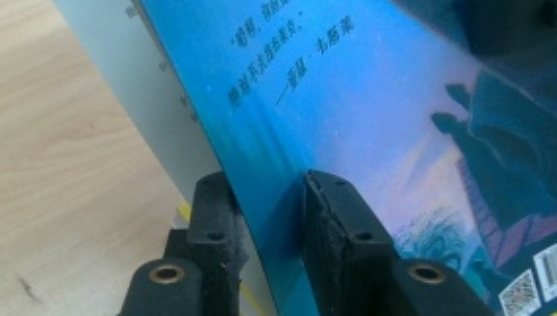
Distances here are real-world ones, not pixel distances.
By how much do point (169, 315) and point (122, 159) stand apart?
0.202 metres

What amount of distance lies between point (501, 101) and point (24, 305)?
224mm

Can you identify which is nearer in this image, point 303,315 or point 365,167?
point 303,315

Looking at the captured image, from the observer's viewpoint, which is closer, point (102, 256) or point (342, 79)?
point (342, 79)

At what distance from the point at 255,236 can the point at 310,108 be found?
3.8 centimetres

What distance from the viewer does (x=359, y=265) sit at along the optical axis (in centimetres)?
7.5

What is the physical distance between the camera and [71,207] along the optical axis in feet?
0.719

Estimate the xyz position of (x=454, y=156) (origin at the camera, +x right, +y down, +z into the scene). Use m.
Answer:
(0.064, 0.000, 0.166)

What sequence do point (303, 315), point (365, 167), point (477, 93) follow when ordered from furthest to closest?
1. point (477, 93)
2. point (365, 167)
3. point (303, 315)

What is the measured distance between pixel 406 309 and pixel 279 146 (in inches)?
2.08

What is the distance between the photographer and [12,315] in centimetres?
18.3

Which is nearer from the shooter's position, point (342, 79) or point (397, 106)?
point (342, 79)

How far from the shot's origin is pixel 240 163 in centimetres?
9.9

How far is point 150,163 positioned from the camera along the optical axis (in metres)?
0.247

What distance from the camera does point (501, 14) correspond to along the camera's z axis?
13.7 cm

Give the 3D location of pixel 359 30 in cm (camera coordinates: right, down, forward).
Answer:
(2.3, -3.7, 13.1)

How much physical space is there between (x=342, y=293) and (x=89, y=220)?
18.1cm

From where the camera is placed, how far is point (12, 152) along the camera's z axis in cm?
22.6

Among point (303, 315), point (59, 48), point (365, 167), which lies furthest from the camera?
point (59, 48)

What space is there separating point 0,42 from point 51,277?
0.549ft

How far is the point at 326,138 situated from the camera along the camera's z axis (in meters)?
0.123

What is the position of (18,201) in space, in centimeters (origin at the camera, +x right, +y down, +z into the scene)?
(-14.0, 2.3, 21.3)

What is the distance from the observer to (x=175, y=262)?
0.070 meters
